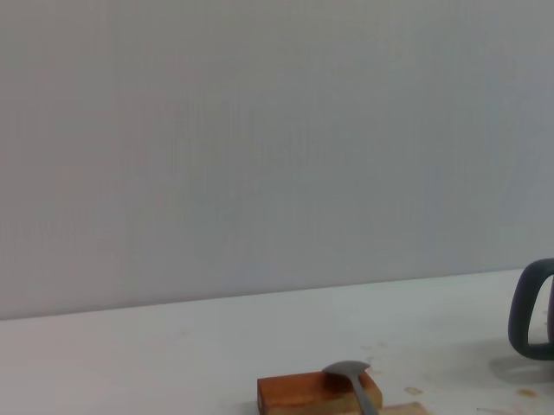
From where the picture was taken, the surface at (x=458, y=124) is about 510 millimeters away.
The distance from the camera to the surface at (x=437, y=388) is 328 millimeters.
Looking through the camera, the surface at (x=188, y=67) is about 441 millimeters away.
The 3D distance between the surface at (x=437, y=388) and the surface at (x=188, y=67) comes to 308 millimeters.
